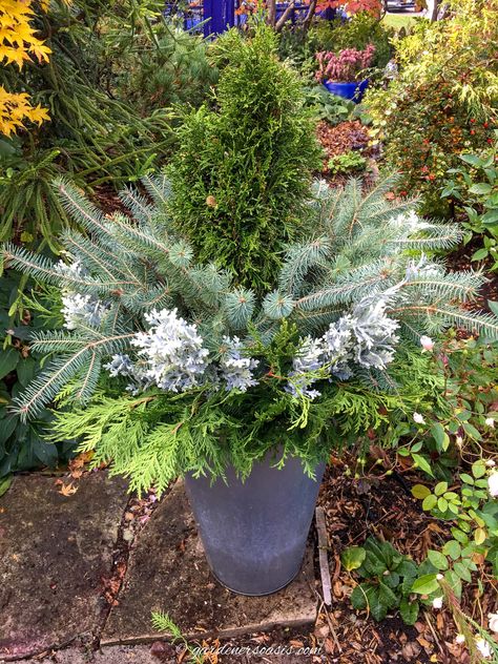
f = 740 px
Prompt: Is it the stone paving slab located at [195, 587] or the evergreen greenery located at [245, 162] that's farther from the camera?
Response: The stone paving slab

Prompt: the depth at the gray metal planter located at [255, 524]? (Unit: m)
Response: 1.733 m

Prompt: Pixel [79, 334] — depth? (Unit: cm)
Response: 156.5 cm

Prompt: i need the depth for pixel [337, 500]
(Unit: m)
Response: 2.130 m

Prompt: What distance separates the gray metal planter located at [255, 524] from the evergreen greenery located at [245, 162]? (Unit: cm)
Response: 82.9 cm

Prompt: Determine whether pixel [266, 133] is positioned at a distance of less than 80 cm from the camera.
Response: No

